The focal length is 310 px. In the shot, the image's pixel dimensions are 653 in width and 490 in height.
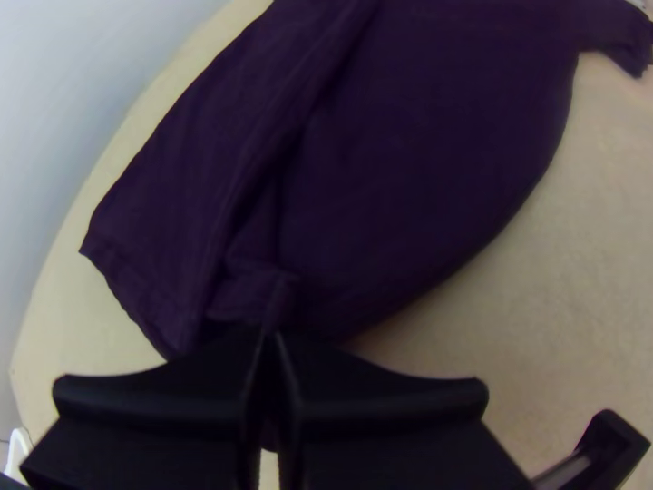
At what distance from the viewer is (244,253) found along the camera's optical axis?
179mm

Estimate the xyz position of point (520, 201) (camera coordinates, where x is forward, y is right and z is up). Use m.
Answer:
(0.146, 0.107, 0.023)

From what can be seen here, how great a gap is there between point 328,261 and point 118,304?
0.191m

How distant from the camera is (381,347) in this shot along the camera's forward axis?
145mm

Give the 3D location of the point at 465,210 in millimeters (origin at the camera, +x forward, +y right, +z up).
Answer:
(157, 76, 18)

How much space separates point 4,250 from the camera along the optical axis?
1.078 feet

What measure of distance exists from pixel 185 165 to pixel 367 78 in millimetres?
175

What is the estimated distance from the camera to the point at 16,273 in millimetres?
357

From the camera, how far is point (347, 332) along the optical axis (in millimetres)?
155

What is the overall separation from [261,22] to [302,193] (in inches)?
10.51

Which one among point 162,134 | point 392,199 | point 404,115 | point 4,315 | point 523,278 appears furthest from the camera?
point 4,315

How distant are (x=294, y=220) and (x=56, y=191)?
50.1cm

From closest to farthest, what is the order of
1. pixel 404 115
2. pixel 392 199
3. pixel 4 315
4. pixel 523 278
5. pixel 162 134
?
pixel 523 278, pixel 392 199, pixel 404 115, pixel 162 134, pixel 4 315

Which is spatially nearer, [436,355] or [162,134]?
[436,355]

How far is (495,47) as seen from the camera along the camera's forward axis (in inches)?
7.56

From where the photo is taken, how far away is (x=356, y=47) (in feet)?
0.800

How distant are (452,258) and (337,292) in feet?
0.202

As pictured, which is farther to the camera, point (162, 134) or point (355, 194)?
point (162, 134)

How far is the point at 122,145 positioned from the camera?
0.333 meters

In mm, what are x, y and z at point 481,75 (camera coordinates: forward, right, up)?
(188, 121, 123)

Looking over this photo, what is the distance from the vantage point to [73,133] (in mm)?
387

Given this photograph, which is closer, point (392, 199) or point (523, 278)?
point (523, 278)

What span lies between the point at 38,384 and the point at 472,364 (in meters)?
0.449
